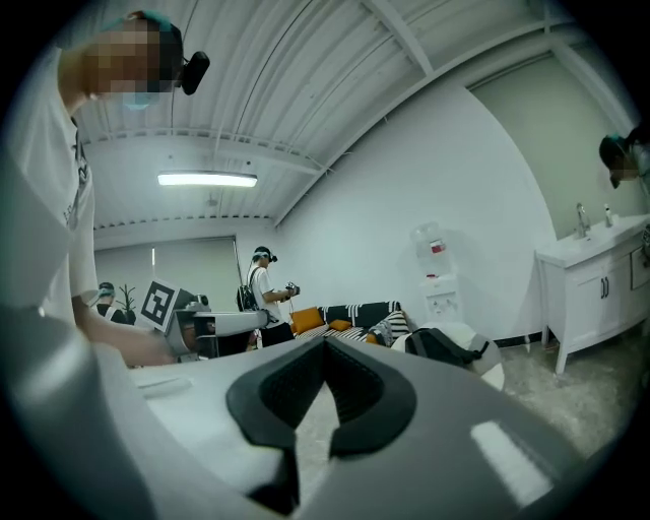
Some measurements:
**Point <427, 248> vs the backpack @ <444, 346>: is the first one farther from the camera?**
yes

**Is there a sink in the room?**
Yes, there is.

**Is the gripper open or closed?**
The gripper looks closed, with its fingertips meeting.

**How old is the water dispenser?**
Can't tell from the photo.

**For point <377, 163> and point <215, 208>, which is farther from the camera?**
point <215, 208>

